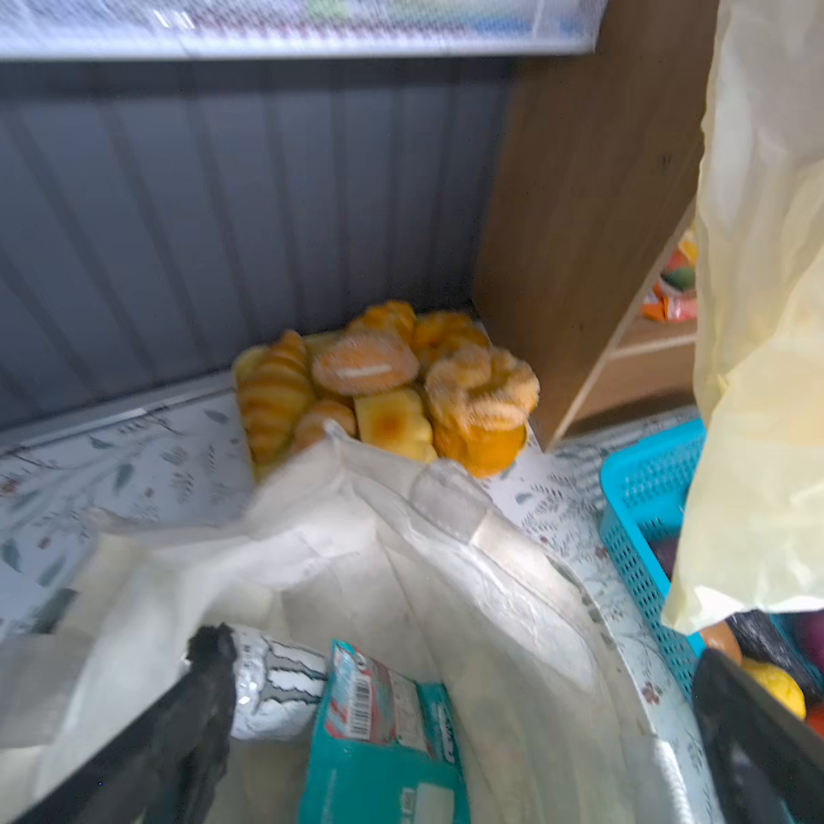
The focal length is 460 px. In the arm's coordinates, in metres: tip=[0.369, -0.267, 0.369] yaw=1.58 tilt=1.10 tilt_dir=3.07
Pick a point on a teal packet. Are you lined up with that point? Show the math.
Teal packet: at (384, 757)
Where the gripper would land, going straight down: (392, 745)
Gap right in the picture: about -0.005 m
Gap up in the picture: about -0.006 m
Picture right, in the arm's axes = (cos(yaw), sin(yaw)) = (cos(1.58), sin(1.58)) = (-0.009, 1.000)
Picture up, in the arm's axes = (-sin(yaw), cos(yaw)) = (-1.000, -0.009)
Move = gap right * picture right + gap up * picture up = -0.005 * (-0.009, 1.000) + (-0.006) * (-1.000, -0.009) = (0.006, -0.005) m
New position = tip + move = (0.369, -0.267) + (0.006, -0.005) = (0.375, -0.272) m
Length of the move = sqrt(0.006^2 + (-0.005)^2) = 0.008 m
Lined up (within 0.02 m)? 0.008 < 0.02, so yes
